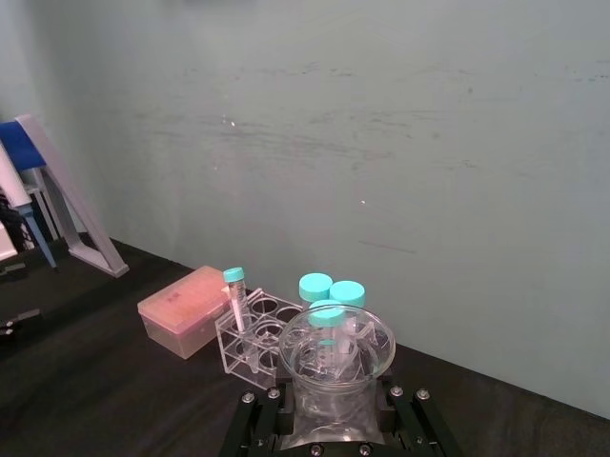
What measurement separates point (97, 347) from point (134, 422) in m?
0.147

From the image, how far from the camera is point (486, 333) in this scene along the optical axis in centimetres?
69.8

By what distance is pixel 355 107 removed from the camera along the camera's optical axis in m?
0.664

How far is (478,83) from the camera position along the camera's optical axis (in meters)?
0.543

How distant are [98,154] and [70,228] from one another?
0.632m

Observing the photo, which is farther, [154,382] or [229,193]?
[229,193]

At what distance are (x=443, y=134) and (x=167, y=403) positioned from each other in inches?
21.33

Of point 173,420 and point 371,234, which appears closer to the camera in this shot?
point 173,420

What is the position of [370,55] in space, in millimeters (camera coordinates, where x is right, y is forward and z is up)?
(109, 614, 286)

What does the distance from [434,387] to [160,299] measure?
34.7cm

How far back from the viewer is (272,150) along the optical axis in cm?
81.2

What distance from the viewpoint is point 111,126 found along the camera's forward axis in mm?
1127

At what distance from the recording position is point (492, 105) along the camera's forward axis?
1.786ft

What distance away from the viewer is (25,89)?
1.343 meters

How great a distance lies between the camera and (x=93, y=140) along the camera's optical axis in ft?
3.988

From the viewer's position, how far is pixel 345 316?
0.509 feet

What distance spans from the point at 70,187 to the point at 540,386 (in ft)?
2.883

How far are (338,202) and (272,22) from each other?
0.361 m

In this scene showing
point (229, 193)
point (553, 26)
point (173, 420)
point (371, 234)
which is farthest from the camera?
point (229, 193)

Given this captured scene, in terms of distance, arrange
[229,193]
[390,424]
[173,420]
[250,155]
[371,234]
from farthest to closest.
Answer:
[229,193] > [250,155] > [371,234] > [173,420] > [390,424]

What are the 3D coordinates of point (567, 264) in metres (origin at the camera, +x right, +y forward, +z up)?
(0.406, 0.573, -0.054)

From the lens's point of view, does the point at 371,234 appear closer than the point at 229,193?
Yes

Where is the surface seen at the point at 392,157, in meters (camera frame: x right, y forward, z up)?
(0.156, 0.665, 0.127)
